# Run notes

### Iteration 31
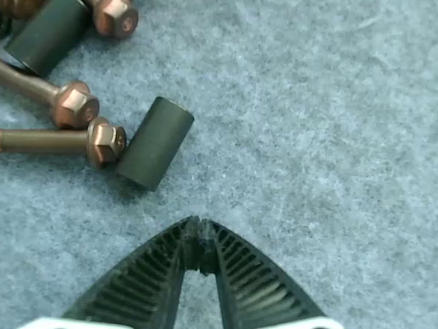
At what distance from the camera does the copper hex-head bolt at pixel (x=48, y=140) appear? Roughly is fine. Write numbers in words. Thirteen centimetres.

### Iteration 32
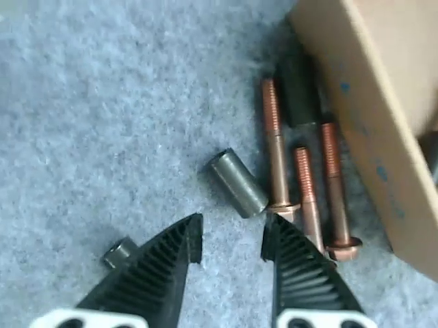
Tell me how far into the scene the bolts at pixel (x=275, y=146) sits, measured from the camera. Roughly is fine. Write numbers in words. Sixteen centimetres.
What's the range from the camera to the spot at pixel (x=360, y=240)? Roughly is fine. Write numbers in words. Seventeen centimetres.
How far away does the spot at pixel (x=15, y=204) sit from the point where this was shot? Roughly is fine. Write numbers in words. Sixteen centimetres.
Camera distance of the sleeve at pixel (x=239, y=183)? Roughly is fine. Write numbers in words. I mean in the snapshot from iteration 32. Fifteen centimetres.
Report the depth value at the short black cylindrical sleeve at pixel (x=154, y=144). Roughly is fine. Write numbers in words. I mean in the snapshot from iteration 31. Twelve centimetres.
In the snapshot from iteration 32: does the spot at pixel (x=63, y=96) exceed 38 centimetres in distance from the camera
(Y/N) N.
